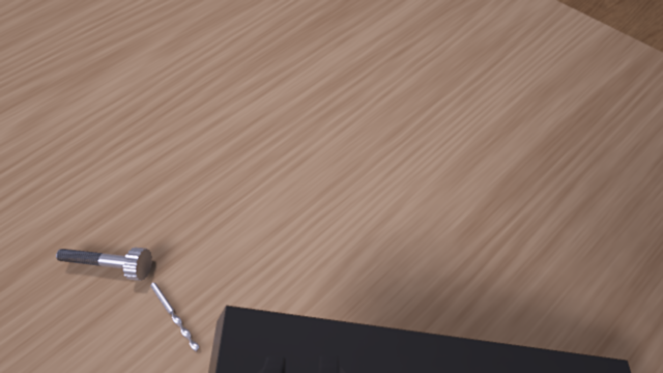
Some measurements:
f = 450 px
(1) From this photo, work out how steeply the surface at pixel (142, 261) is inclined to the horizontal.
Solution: 89 degrees
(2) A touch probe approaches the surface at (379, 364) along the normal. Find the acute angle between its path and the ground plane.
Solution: 67 degrees
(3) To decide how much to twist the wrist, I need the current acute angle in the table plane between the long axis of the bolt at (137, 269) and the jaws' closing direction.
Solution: 9 degrees
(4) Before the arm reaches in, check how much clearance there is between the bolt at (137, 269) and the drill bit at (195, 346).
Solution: 0.7 centimetres
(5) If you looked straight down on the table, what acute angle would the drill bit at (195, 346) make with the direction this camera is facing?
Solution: 36 degrees
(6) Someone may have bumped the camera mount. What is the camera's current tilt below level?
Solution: 58 degrees
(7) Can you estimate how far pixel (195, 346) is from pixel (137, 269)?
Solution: 7.0 centimetres
